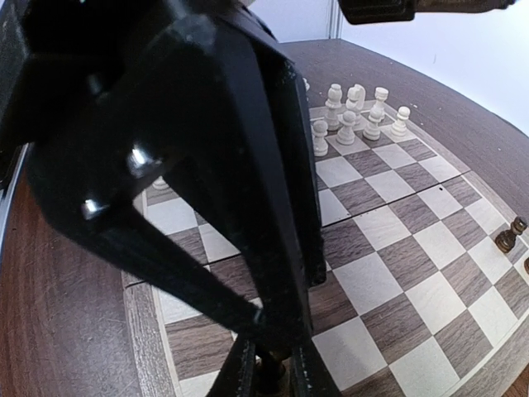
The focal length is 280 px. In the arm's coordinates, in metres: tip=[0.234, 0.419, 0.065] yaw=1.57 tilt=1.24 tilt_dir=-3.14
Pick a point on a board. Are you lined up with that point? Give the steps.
Board: pixel (419, 301)
Where the gripper would land if it went straight down: (273, 346)
Gap right in the picture ≈ 0.080 m
Gap up in the picture ≈ 0.026 m
Picture right, in the arm's axes = (cos(yaw), sin(yaw)) = (cos(1.57), sin(1.57)) = (0.001, 1.000)
Picture up, in the arm's axes = (-sin(yaw), cos(yaw)) = (-1.000, 0.001)
Move = gap right × picture right + gap up × picture up = 0.080 × (0.001, 1.000) + 0.026 × (-1.000, 0.001) = (-0.026, 0.080) m
Goal = tip + move = (0.234, 0.419) + (-0.026, 0.080) = (0.208, 0.499) m
Length of the move = √((-0.026)² + 0.080²) = 0.084 m
Lined up (within 0.02 m)? 0.084 ≥ 0.02, so no
